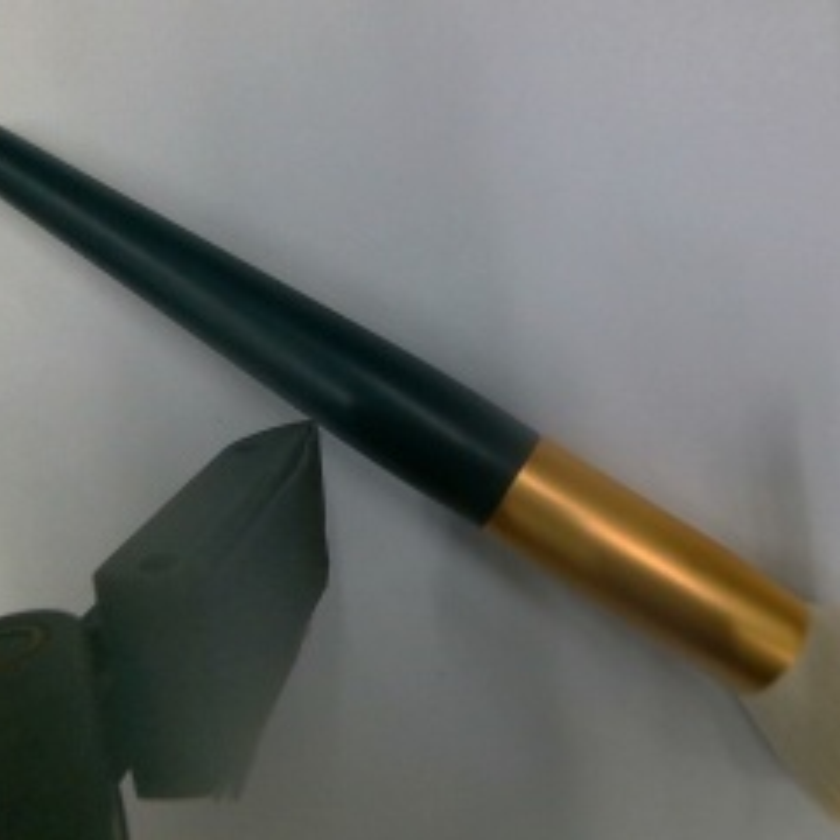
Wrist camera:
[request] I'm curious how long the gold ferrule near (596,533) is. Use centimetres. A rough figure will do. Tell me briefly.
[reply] Approximately 5 centimetres.
